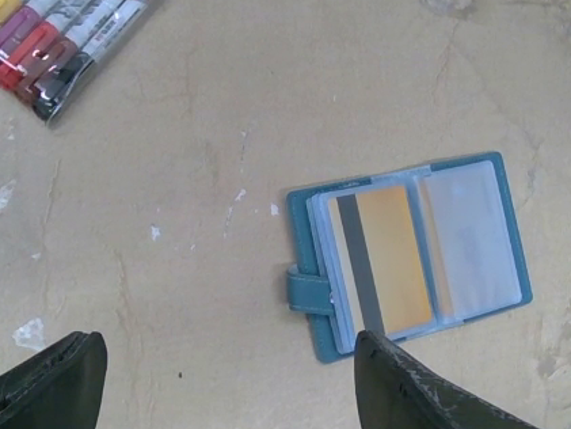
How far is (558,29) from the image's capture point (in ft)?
1.41

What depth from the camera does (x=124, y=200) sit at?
31.9cm

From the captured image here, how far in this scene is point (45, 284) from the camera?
0.30 m

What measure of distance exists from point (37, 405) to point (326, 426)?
10.66 inches

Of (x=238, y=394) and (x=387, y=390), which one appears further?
(x=238, y=394)

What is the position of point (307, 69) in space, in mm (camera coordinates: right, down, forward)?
(13, -88, 364)

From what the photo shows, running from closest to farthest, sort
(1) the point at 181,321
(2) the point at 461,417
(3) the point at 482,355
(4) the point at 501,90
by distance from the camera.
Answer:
(2) the point at 461,417, (1) the point at 181,321, (3) the point at 482,355, (4) the point at 501,90

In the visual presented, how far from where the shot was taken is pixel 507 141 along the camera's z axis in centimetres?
40.5

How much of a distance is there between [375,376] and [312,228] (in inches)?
8.69

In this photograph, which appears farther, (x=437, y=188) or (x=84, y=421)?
(x=437, y=188)

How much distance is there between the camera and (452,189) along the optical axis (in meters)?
0.37

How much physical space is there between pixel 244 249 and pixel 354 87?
0.12 metres

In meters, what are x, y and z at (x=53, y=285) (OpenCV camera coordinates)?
(-0.123, 0.038, 0.302)

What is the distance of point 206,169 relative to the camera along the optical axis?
1.102 feet

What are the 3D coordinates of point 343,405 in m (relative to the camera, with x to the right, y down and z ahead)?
(0.035, 0.114, 0.346)

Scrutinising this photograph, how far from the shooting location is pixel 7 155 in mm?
302

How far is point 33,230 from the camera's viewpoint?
30.2 centimetres

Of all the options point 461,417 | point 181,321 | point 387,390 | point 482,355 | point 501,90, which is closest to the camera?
point 461,417

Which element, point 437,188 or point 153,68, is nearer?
point 153,68

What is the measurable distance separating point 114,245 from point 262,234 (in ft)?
0.28

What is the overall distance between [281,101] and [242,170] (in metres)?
0.05

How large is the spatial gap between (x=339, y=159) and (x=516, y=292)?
143 mm

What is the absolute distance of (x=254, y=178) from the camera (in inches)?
13.56
